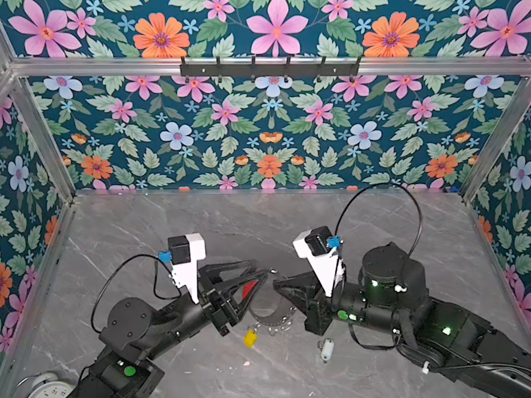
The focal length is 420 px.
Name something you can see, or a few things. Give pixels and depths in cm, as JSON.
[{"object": "aluminium frame horizontal bar back", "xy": [20, 68], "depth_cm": 94.5}, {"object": "black hook rack", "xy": [218, 70], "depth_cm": 93.6}]
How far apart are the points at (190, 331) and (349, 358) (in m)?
0.47
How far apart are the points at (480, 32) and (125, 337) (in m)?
0.95
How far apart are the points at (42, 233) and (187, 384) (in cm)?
60.1
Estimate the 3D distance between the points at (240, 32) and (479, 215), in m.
0.86
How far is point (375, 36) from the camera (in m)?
0.91
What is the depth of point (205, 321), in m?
0.60
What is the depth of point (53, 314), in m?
0.98
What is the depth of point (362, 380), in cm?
88.6
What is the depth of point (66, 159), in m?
1.18
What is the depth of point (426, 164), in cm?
120.0
